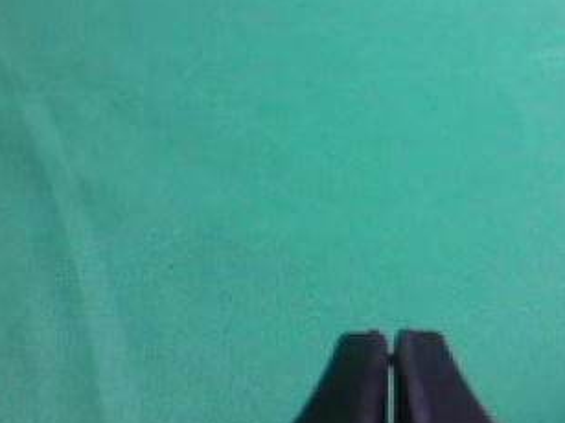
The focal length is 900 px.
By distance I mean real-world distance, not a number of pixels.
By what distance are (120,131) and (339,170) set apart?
0.295ft

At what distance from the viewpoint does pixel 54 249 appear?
32.4 cm

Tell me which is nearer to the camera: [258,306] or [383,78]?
[258,306]

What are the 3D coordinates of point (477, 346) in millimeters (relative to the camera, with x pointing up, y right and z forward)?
(-41, 60, 275)

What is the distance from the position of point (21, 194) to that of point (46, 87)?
0.197 feet

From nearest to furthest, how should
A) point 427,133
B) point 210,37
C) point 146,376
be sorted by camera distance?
point 146,376 → point 427,133 → point 210,37

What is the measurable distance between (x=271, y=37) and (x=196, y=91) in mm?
45

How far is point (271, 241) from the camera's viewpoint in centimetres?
31.3

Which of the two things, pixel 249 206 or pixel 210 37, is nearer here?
pixel 249 206

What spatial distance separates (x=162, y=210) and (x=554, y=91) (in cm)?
16.0

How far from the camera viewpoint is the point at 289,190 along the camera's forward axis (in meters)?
0.329

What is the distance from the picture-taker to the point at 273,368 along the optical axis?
10.95 inches

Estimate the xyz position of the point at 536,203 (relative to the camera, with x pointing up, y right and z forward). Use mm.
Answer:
(3, 89, 312)

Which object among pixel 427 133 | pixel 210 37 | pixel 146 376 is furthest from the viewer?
pixel 210 37

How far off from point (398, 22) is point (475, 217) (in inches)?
4.70

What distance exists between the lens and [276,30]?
396 millimetres

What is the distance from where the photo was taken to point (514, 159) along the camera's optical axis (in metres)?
0.327

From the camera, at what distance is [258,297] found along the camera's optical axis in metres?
0.298

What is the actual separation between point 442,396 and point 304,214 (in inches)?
8.78

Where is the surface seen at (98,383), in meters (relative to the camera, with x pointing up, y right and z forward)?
(-0.052, -0.055, 0.285)

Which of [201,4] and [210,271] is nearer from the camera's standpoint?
[210,271]

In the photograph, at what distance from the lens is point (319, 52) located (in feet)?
1.257

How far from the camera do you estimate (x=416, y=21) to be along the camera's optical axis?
391 millimetres
